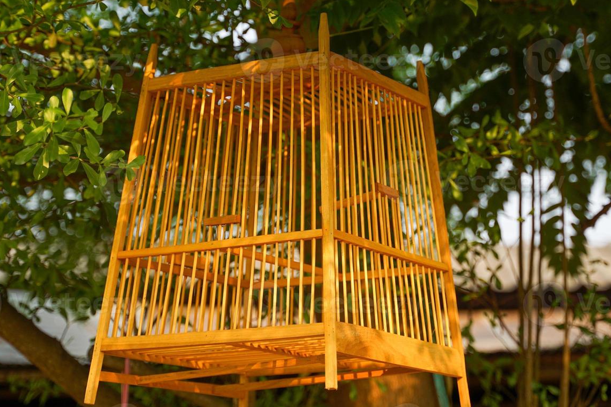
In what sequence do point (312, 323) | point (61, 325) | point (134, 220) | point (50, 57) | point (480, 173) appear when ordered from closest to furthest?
point (312, 323)
point (134, 220)
point (50, 57)
point (480, 173)
point (61, 325)

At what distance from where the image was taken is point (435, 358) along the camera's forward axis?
225cm

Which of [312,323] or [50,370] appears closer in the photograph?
[312,323]

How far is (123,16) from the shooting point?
3552mm

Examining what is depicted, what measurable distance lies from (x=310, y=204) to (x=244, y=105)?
1146mm

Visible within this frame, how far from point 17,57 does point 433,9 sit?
1.84 m

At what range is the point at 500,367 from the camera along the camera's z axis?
13.7ft

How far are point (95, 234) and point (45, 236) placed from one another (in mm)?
336

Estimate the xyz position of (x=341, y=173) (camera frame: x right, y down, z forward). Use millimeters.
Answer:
(109, -89, 2239)

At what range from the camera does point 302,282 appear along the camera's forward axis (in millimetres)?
2138

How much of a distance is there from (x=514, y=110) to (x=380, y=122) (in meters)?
2.07

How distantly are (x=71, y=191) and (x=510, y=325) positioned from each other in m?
2.78

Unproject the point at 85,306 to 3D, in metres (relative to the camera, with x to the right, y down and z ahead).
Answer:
(-1.08, 0.51, 3.69)

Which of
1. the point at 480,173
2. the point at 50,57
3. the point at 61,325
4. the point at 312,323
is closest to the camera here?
the point at 312,323

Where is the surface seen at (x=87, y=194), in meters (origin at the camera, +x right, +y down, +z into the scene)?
(-0.87, -0.03, 2.99)

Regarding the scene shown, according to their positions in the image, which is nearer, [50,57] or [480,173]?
[50,57]

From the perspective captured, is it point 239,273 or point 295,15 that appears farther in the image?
point 295,15

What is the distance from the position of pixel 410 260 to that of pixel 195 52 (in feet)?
6.19

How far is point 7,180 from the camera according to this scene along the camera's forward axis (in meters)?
3.34

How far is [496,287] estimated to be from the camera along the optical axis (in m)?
3.74

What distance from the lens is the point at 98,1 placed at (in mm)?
2576

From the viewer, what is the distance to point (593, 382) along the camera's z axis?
387 centimetres

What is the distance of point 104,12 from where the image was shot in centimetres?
367
